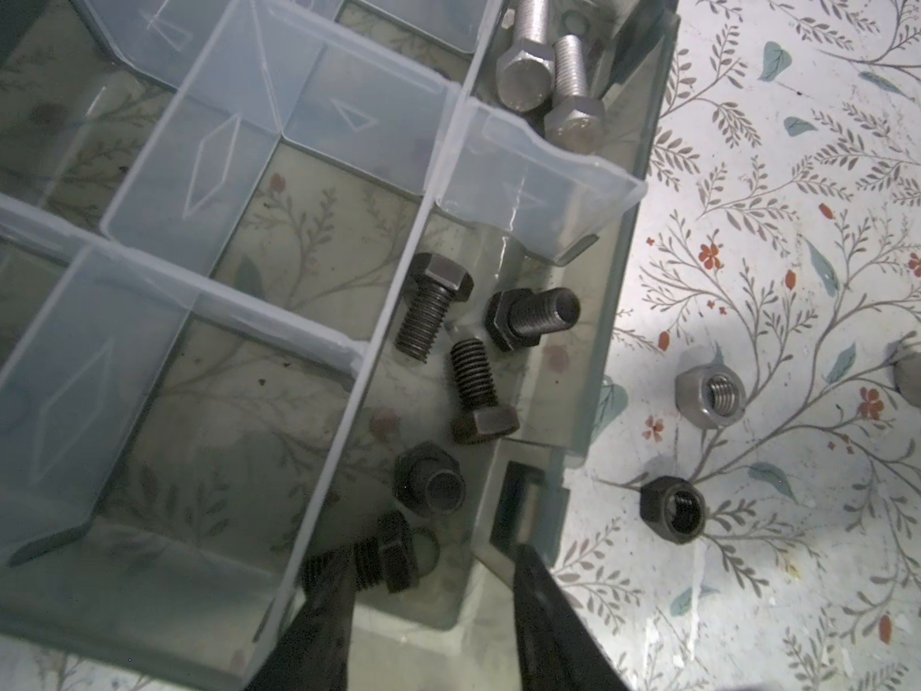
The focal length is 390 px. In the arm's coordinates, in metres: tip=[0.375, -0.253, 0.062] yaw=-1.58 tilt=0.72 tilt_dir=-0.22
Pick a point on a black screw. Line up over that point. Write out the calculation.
Black screw: at (383, 561)
Spot straight below the gripper: (414, 546)
Error right in the picture ≈ -0.010 m
Error up in the picture ≈ -0.004 m
Picture right, in the arm's axes = (cos(yaw), sin(yaw)) = (cos(-1.58), sin(-1.58)) = (-0.009, -1.000)
Picture up, in the arm's axes = (-sin(yaw), cos(yaw)) = (1.000, -0.009)
Move = error right × picture right + error up × picture up = -0.010 × (-0.009, -1.000) + (-0.004) × (1.000, -0.009) = (-0.004, 0.010) m
Goal = tip + move = (0.375, -0.253) + (-0.004, 0.010) = (0.371, -0.243) m
Length of the move = √((-0.004)² + 0.010²) = 0.011 m
Already lined up (within 0.02 m)? 0.011 < 0.02, so yes
